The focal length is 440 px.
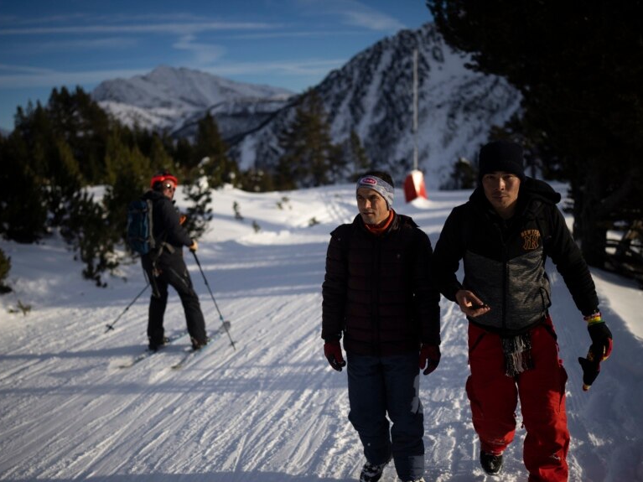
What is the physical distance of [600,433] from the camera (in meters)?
3.40

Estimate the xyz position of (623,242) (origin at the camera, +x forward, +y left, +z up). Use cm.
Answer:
(913, -608, -3)

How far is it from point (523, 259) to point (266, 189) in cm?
3288

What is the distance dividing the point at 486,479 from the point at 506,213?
1824 millimetres

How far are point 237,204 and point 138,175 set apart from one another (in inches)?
201

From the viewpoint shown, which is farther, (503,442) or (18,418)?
(18,418)

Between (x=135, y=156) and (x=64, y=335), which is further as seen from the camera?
(x=135, y=156)

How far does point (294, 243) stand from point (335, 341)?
35.7 feet

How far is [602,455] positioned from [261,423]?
8.60 feet

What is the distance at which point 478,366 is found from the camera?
2.87 metres

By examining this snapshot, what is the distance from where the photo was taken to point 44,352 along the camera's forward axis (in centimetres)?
587

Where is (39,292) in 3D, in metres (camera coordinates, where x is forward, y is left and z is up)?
(8.30, 5.34, -0.97)

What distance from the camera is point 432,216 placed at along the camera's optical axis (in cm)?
1779

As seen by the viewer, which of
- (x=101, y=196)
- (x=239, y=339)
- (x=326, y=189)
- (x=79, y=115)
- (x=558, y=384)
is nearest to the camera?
(x=558, y=384)

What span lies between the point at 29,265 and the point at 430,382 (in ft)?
27.2

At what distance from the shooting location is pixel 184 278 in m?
5.64

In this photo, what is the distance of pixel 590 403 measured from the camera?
3852 millimetres

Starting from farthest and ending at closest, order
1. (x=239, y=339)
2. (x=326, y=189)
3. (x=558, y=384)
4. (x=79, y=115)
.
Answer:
1. (x=79, y=115)
2. (x=326, y=189)
3. (x=239, y=339)
4. (x=558, y=384)

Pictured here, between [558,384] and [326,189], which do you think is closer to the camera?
[558,384]

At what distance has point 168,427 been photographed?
398 centimetres

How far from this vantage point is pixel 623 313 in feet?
17.8

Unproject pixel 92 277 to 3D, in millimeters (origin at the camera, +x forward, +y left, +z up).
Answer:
(9287, 4845, -777)

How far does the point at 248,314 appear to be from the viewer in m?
7.17
